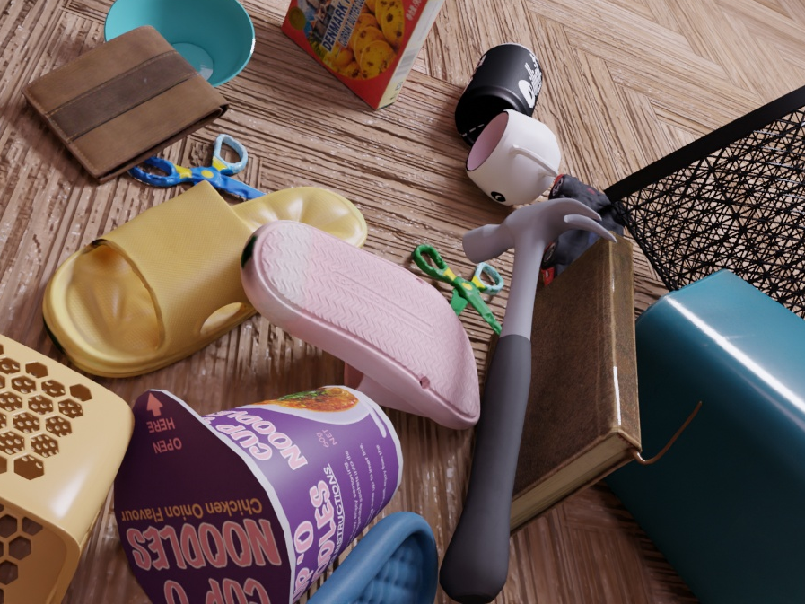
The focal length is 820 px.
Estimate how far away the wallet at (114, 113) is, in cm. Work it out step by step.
Opposite edges: (59, 141), (192, 65)
Physical size across the view ≈ 11.9 cm
Apparent size = √((192 − 59)² + (141 − 65)²) = 153 px
Depth = focal length × physical size ÷ apparent size = 820 × 11.9 ÷ 153 = 63.8 cm
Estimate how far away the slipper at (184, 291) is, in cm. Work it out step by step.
Opposite edges: (68, 361), (348, 199)
Physical size across the view ≈ 22.7 cm
Apparent size = √((348 − 68)² + (361 − 199)²) = 323 px
Depth = focal length × physical size ÷ apparent size = 820 × 22.7 ÷ 323 = 57.6 cm
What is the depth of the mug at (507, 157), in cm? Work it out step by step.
Opposite edges: (545, 125), (488, 196)
Physical size across the view ≈ 9.1 cm
Apparent size = √((545 − 488)² + (196 − 125)²) = 91 px
Depth = focal length × physical size ÷ apparent size = 820 × 9.1 ÷ 91 = 82.0 cm
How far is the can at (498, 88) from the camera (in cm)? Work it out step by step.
Opposite edges: (454, 114), (541, 70)
Physical size across the view ≈ 11.0 cm
Apparent size = √((541 − 454)² + (114 − 70)²) = 97 px
Depth = focal length × physical size ÷ apparent size = 820 × 11.0 ÷ 97 = 93.0 cm
